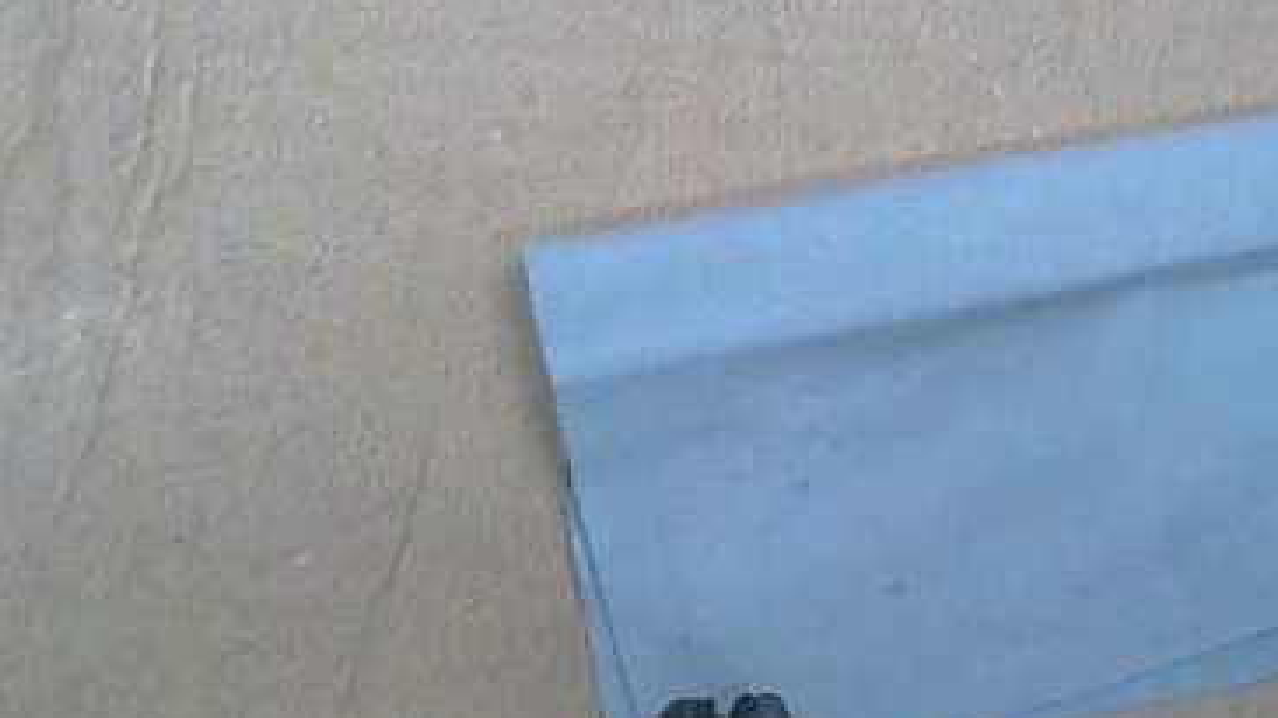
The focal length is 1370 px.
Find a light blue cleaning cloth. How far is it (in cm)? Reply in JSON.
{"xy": [971, 453], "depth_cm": 15.7}
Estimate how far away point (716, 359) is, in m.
0.149
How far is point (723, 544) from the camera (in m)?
0.151
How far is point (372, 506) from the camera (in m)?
0.144
